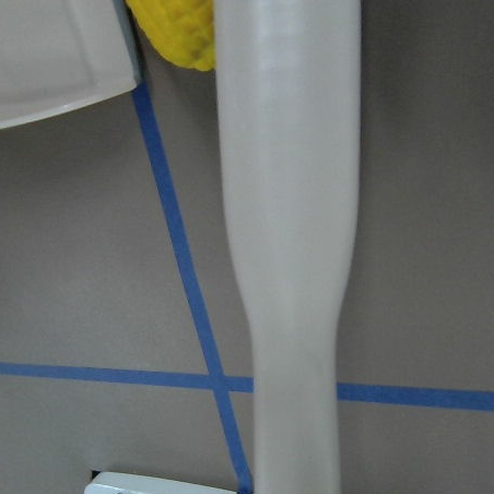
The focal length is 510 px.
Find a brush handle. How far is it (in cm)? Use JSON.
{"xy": [289, 54], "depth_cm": 10.8}
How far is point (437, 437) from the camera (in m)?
0.241
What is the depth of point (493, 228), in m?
0.196
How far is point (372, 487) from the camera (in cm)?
26.9
